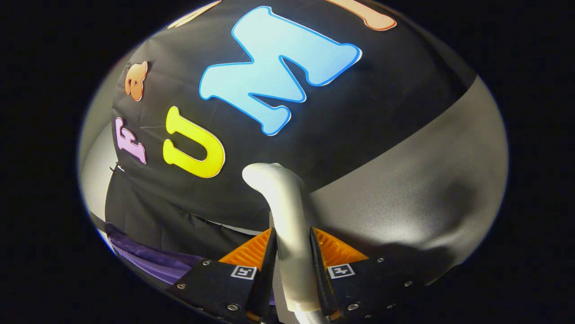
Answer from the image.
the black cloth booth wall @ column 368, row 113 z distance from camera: 0.31 meters
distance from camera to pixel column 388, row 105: 0.28 meters
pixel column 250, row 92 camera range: 0.31 meters
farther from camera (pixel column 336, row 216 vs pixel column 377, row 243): pixel column 336, row 216
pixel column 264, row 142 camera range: 0.44 meters
